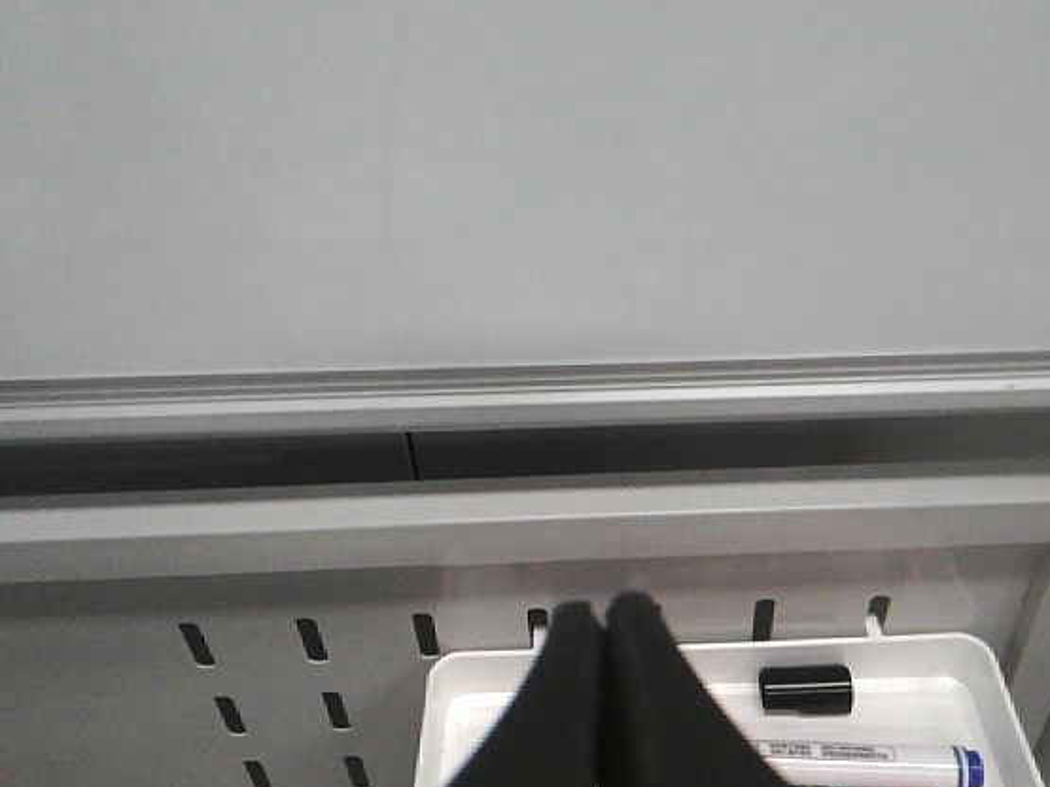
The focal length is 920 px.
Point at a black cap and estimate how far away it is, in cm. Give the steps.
Location: (805, 689)
Edge pixels: (761, 689), (852, 689)
Size in pixels = 852 - 761 = 91 px
True size ≈ 3.3 cm
Distance from the camera = focal length × true size / size in pixels = 920 × 3.3 / 91 = 33.4 cm
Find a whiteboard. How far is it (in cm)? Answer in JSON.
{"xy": [430, 174], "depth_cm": 23.2}
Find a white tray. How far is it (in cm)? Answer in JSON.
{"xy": [931, 689], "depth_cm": 35.2}
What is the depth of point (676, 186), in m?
0.24
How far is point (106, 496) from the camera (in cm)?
30.3
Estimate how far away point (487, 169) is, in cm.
23.2
